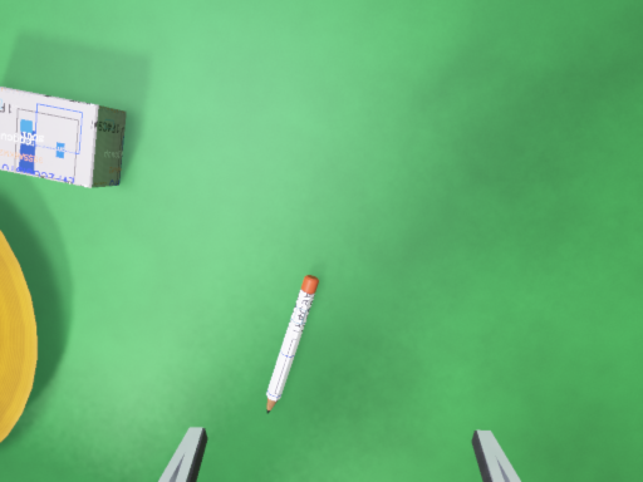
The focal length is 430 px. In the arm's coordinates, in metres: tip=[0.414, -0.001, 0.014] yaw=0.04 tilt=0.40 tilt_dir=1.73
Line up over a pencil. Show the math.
Pencil: pixel (291, 339)
Spot straight below the gripper: (347, 314)
Gap right in the image ≈ -0.031 m
Gap up in the image ≈ -0.013 m
Image right, in the arm's axes = (cos(yaw), sin(yaw)) = (cos(0.04), sin(0.04)) = (0.999, 0.040)
Image up, in the arm's axes = (-sin(yaw), cos(yaw)) = (-0.040, 0.999)
Move = gap right × image right + gap up × image up = -0.031 × (0.999, 0.040) + (-0.013) × (-0.040, 0.999) = (-0.030, -0.014) m
New position = tip + move = (0.414, -0.001) + (-0.030, -0.014) = (0.384, -0.015) m
Length of the move = √((-0.030)² + (-0.014)²) = 0.033 m
Lined up before the move (within 0.02 m)? 0.033 ≥ 0.02, so no
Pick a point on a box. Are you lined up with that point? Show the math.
Box: pixel (60, 138)
Spot straight below the gripper: (347, 314)
Gap right in the image ≈ -0.137 m
Gap up in the image ≈ 0.097 m
Image right, in the arm's axes = (cos(yaw), sin(yaw)) = (cos(0.04), sin(0.04)) = (0.999, 0.040)
Image up, in the arm's axes = (-sin(yaw), cos(yaw)) = (-0.040, 0.999)
Move = gap right × image right + gap up × image up = -0.137 × (0.999, 0.040) + 0.097 × (-0.040, 0.999) = (-0.141, 0.091) m
New position = tip + move = (0.414, -0.001) + (-0.141, 0.091) = (0.273, 0.090) m
Length of the move = √((-0.141)² + 0.091²) = 0.168 m
Lined up (within 0.02 m)? 0.168 ≥ 0.02, so no
